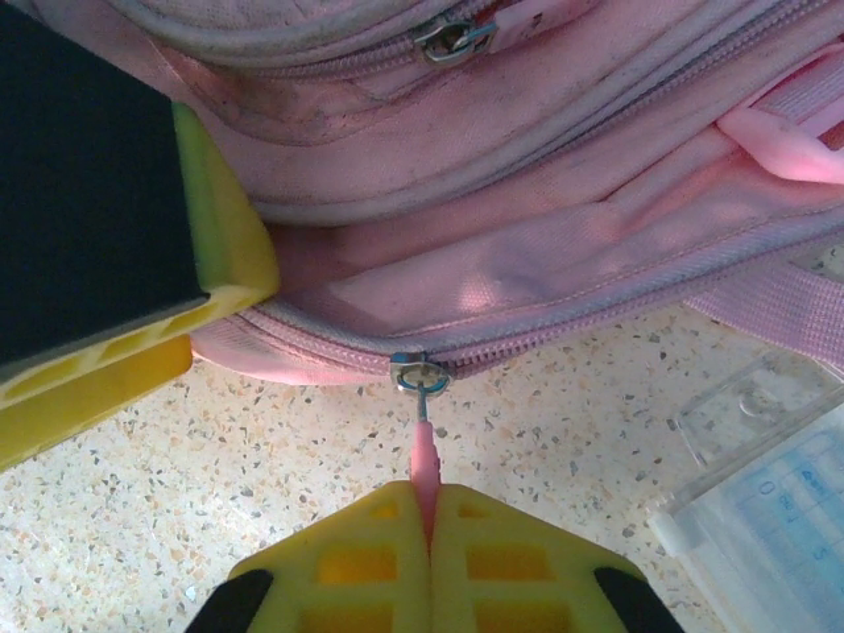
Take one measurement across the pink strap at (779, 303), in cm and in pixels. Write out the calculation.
Actual size ≈ 2.1 cm
Edges: (764, 339), (796, 266)
Size in the image = √((796 − 764)² + (339 − 266)²) = 80 px
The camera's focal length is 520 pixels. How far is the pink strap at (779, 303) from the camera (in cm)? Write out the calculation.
Distance = focal length × actual size / size in the image = 520 × 2.1 / 80 = 13.7 cm
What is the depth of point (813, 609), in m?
0.14
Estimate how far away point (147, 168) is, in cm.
7.7
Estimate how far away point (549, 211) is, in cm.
12.8
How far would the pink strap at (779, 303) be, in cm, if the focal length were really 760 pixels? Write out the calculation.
Distance = focal length × actual size / size in the image = 760 × 2.1 / 80 = 19.9 cm
